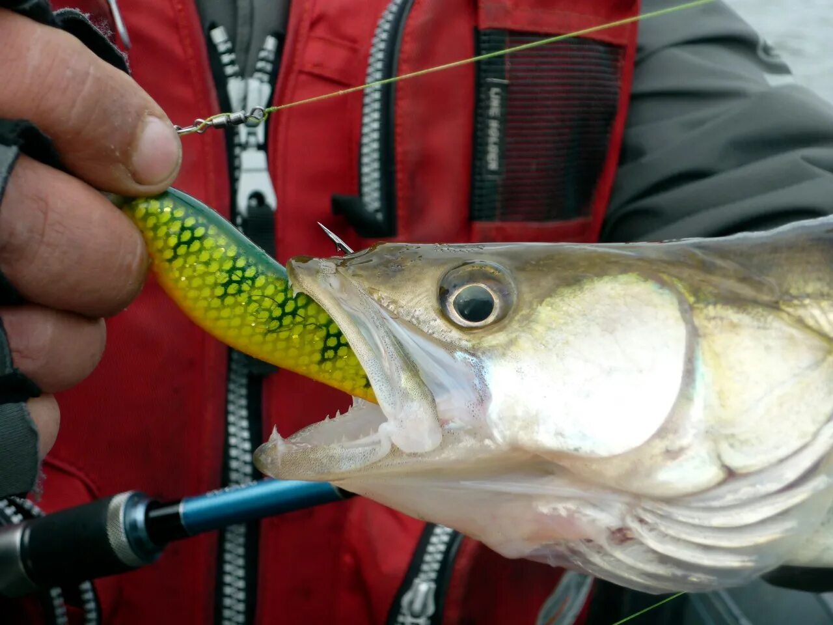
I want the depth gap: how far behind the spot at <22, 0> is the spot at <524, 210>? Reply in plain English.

How much farther the spot at <524, 210> is than the spot at <22, 0> from the camera: 183 mm.

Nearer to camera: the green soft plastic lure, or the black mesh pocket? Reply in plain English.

Looking at the green soft plastic lure and the black mesh pocket, the camera sits closer to the green soft plastic lure.

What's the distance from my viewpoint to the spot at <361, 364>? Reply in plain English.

The camera depth at the spot at <361, 364> is 286 mm.

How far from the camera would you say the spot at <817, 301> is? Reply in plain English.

The spot at <817, 301> has a depth from the camera of 295 mm.

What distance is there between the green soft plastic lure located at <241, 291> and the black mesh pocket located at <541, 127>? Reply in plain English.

Measured point to point, the green soft plastic lure located at <241, 291> and the black mesh pocket located at <541, 127> are 192 mm apart.

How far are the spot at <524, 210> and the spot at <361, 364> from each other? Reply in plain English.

The straight-line distance between the spot at <524, 210> and the spot at <361, 364> is 183 mm.

